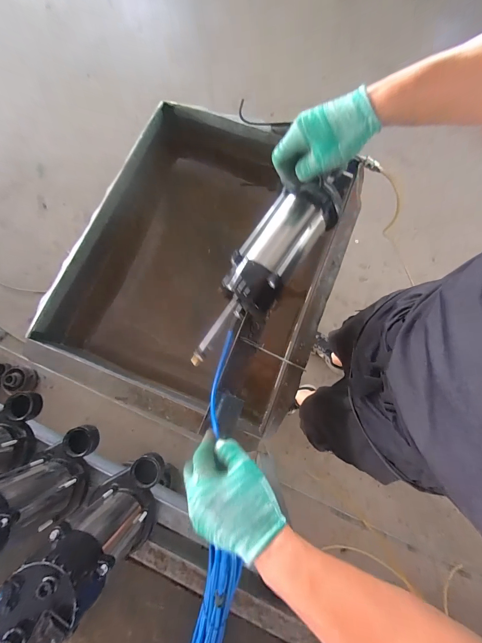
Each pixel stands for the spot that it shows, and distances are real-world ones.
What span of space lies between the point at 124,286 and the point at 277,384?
1.674 ft

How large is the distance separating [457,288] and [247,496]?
1.044 ft

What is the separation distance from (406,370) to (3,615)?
51.3 centimetres

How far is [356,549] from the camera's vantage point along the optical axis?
1.085 metres

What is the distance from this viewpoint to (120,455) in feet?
3.990

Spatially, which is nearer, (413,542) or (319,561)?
(319,561)

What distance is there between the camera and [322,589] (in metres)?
0.248

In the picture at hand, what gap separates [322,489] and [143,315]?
1.077m

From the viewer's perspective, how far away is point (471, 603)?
3.012ft

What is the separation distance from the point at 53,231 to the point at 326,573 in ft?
5.409

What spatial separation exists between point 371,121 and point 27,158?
2.077m

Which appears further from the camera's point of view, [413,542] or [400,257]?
[400,257]

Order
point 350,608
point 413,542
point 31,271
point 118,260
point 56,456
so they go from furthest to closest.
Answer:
point 31,271 → point 413,542 → point 118,260 → point 56,456 → point 350,608

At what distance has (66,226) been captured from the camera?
139.8cm

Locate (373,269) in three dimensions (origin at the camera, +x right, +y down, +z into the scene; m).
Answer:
(0.701, -0.272, 1.418)

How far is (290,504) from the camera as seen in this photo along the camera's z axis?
1.141 metres

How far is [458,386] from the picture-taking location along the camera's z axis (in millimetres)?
232

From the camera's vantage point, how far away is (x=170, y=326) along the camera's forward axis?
0.831m

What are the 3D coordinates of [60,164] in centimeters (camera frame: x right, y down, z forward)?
(-114.4, -99.7, 172.3)

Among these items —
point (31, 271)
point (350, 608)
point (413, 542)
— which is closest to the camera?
point (350, 608)

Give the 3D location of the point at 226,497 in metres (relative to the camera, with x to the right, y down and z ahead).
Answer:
(-0.015, 0.188, 0.285)

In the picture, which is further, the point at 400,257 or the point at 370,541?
the point at 400,257

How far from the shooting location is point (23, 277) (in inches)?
53.86
